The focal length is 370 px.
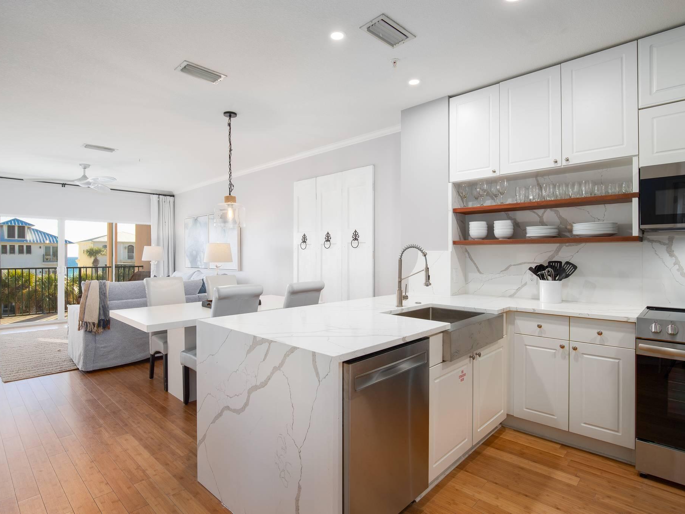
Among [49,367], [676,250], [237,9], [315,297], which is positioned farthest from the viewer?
[49,367]

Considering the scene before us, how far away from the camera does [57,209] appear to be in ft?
21.8

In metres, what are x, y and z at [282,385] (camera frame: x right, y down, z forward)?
(-0.25, 0.54, 1.54)

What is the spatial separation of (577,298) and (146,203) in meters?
7.86

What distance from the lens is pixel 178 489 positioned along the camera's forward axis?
1958 mm

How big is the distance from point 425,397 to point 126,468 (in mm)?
1794

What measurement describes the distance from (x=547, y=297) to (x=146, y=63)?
3330mm

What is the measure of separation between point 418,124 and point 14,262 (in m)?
7.50

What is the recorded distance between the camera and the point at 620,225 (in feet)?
8.83

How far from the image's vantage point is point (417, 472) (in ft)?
5.82

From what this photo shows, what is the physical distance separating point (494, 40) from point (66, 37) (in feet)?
8.81

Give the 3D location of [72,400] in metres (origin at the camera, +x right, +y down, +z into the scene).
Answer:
(-2.34, 1.24, 3.16)

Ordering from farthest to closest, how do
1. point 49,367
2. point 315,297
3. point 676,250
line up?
point 49,367 → point 315,297 → point 676,250

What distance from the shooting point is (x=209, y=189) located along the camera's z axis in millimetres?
6902

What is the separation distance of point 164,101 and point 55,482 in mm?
2887

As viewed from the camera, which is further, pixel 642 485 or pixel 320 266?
pixel 320 266

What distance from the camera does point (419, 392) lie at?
1765mm

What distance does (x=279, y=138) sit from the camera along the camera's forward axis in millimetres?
4360

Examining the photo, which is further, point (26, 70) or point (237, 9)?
point (26, 70)

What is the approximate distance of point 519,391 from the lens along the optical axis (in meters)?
2.62

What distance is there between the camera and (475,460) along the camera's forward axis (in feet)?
7.48

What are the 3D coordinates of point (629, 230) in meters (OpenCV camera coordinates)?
(2.01, -0.18, 2.66)

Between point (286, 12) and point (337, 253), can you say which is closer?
point (286, 12)
